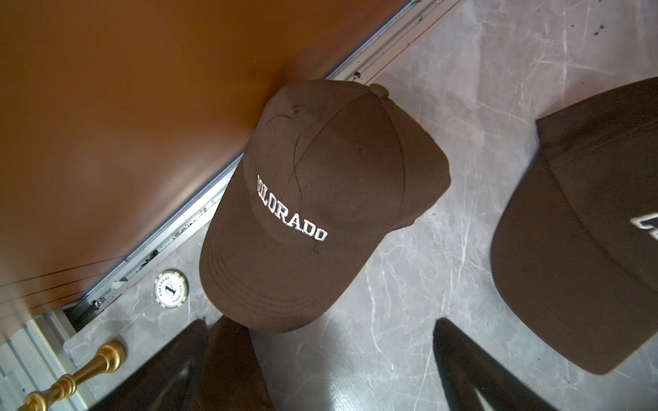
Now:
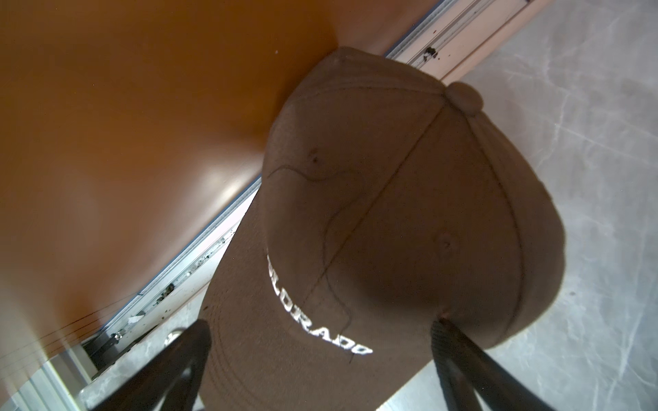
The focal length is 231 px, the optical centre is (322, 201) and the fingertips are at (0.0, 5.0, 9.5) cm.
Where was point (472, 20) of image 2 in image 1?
[380, 57]
